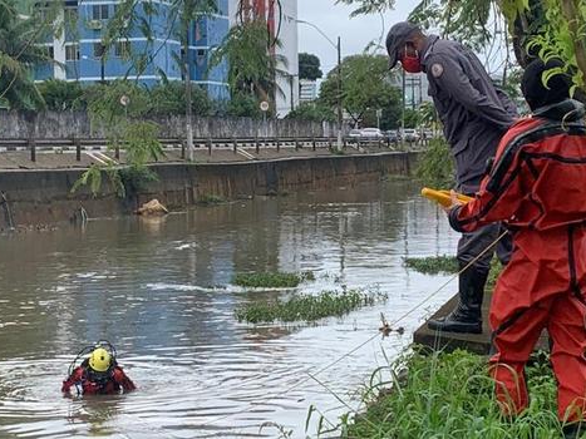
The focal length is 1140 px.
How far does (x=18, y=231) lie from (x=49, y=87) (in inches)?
937

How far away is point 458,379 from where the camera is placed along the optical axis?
5025 mm

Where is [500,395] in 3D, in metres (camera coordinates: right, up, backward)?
(0.82, -0.70, -4.51)

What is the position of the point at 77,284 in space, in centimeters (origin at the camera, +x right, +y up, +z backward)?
(-319, -96, -1690)

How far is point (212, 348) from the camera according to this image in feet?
36.7

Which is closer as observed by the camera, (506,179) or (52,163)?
(506,179)

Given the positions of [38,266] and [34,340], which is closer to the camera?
[34,340]

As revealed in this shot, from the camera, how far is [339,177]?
47.4 m

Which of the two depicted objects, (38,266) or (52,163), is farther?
(52,163)

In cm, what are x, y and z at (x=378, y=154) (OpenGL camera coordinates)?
(392, 297, -5244)

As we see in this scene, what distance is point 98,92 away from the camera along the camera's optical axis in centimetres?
702

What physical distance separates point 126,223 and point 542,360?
2337 cm

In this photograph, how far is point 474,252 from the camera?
578cm

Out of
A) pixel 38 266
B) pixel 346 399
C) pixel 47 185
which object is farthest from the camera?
pixel 47 185

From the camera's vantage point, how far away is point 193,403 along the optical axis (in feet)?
28.5

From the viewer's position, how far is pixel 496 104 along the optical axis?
18.7 feet

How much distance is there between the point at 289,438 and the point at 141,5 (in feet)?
9.04

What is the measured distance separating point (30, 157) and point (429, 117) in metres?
18.8

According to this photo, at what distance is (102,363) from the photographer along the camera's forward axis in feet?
29.2

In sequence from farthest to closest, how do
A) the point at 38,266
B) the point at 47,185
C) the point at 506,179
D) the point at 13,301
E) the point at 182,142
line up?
the point at 182,142, the point at 47,185, the point at 38,266, the point at 13,301, the point at 506,179

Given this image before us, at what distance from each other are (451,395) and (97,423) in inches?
161

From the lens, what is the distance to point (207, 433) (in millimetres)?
7603

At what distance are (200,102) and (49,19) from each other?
152 ft
